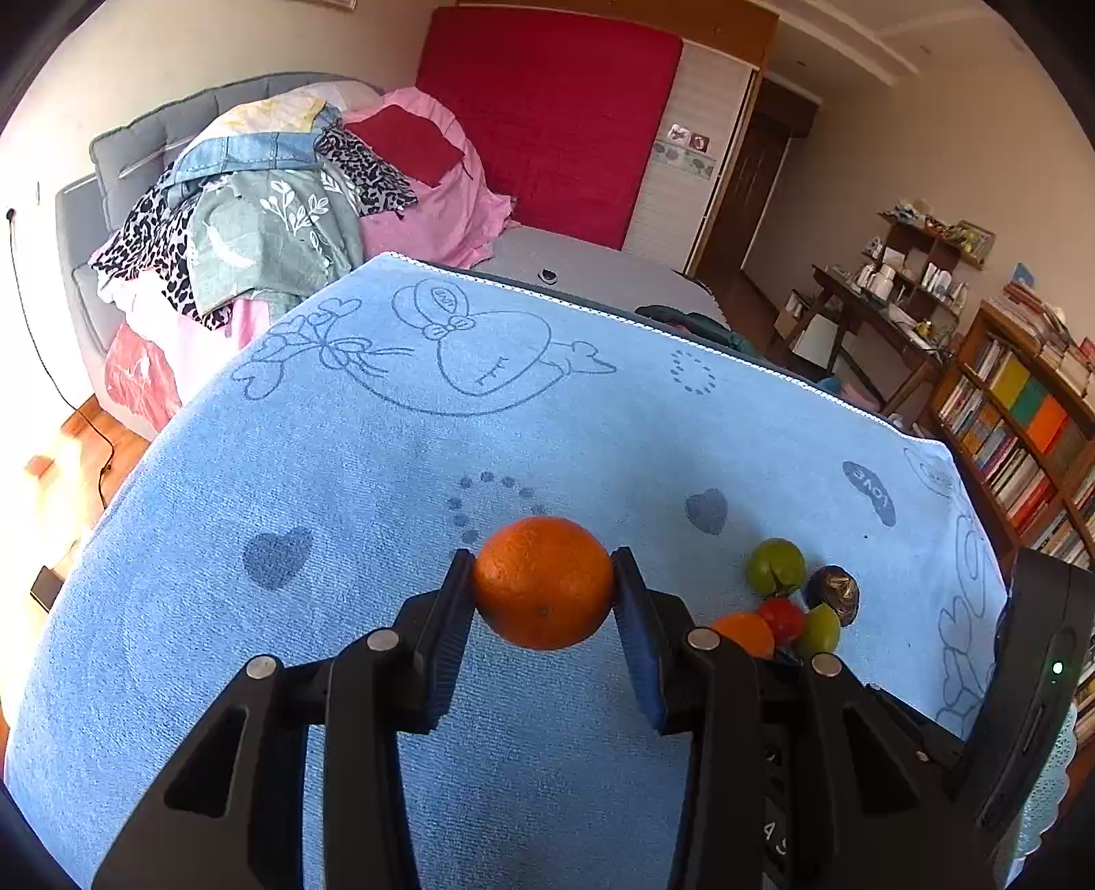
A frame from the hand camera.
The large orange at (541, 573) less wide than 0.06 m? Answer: yes
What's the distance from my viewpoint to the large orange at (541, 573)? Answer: approx. 0.101 m
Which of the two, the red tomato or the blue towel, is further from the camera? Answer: the blue towel
